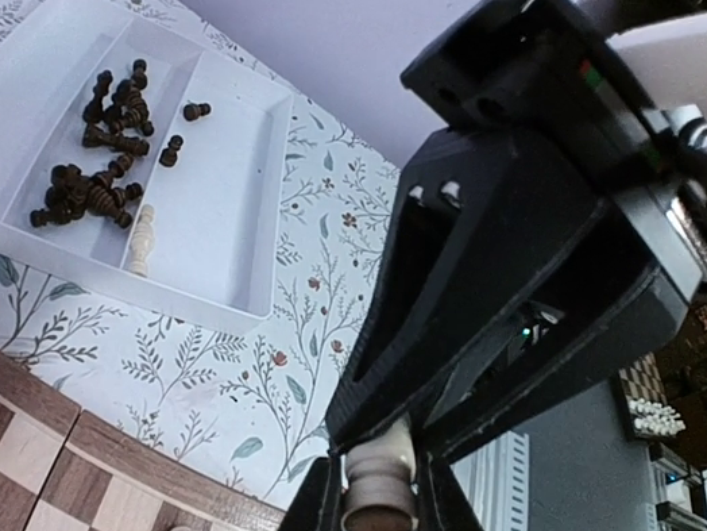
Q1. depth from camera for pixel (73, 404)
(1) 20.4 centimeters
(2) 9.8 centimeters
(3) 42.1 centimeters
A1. (1)

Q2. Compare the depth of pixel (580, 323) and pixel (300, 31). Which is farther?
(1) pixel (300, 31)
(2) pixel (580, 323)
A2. (1)

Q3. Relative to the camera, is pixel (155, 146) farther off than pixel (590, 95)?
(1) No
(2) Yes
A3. (2)

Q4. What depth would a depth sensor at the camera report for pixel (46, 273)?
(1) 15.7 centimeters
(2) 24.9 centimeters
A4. (2)

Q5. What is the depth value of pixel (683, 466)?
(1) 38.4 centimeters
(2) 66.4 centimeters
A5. (2)

